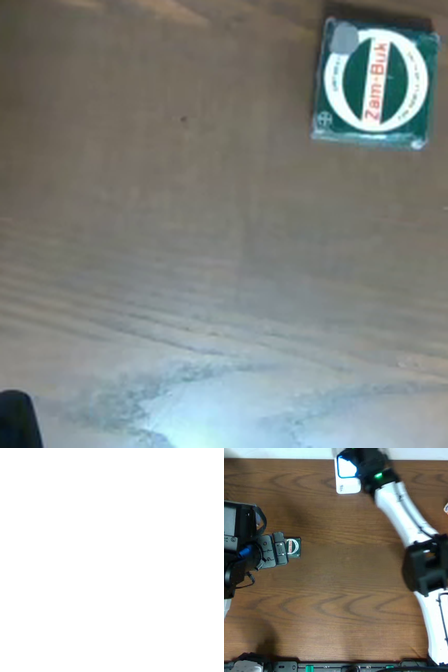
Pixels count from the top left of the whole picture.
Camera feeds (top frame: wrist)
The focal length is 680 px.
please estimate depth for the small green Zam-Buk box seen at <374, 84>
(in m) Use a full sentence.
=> The depth at the small green Zam-Buk box seen at <374, 84> is 0.351 m.
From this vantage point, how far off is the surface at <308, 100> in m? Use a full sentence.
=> The distance from the camera to the surface at <308, 100> is 0.377 m.
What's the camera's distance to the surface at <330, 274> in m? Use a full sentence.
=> The distance from the camera to the surface at <330, 274> is 0.374 m.
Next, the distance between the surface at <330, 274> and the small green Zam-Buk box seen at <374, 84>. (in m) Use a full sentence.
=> distance from the surface at <330, 274> to the small green Zam-Buk box seen at <374, 84> is roughly 0.108 m
